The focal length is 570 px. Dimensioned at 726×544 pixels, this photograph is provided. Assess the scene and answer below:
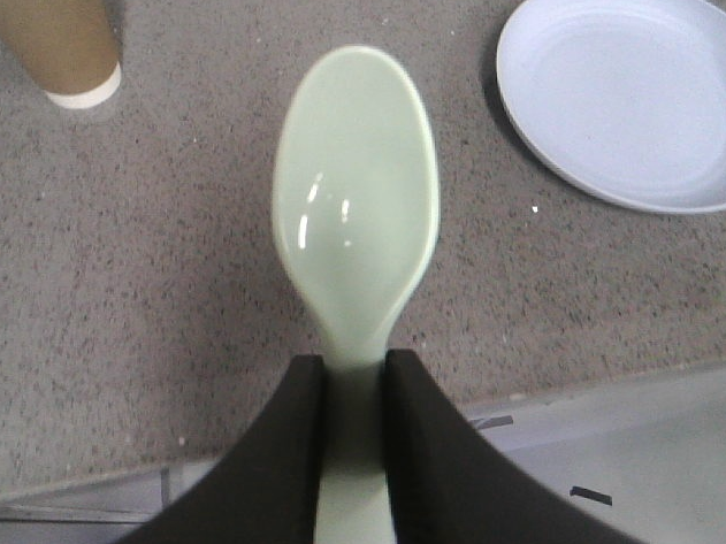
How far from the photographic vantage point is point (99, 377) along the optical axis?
33.5 cm

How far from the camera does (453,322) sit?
1.203 ft

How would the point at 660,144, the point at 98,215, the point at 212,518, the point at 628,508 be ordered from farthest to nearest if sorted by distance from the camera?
1. the point at 628,508
2. the point at 660,144
3. the point at 98,215
4. the point at 212,518

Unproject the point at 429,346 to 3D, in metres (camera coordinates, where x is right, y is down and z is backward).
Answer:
(0.042, 0.047, -0.359)

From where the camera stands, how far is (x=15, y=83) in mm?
418

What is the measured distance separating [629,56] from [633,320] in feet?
0.748

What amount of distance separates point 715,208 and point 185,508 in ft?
1.362

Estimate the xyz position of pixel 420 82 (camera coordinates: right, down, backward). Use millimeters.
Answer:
(46, -151, -447)

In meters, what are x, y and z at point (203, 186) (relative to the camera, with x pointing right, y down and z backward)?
(-0.111, -0.059, -0.392)

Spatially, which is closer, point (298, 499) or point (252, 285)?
point (298, 499)

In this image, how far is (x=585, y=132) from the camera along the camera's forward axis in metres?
0.428

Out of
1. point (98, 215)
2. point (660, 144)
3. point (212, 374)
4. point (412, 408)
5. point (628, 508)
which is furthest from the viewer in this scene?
point (628, 508)

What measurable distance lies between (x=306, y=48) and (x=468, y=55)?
13.3 centimetres

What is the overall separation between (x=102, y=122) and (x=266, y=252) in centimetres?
16.1

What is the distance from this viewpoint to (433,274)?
37.9 centimetres

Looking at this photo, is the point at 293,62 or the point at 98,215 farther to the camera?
the point at 293,62

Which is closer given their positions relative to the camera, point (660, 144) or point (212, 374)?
point (212, 374)

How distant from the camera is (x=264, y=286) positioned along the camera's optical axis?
36.5 cm

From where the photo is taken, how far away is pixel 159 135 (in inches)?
16.04

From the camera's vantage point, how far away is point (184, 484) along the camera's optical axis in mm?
324

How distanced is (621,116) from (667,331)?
170mm

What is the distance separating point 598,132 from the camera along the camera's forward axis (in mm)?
429

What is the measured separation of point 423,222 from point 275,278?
0.263 metres
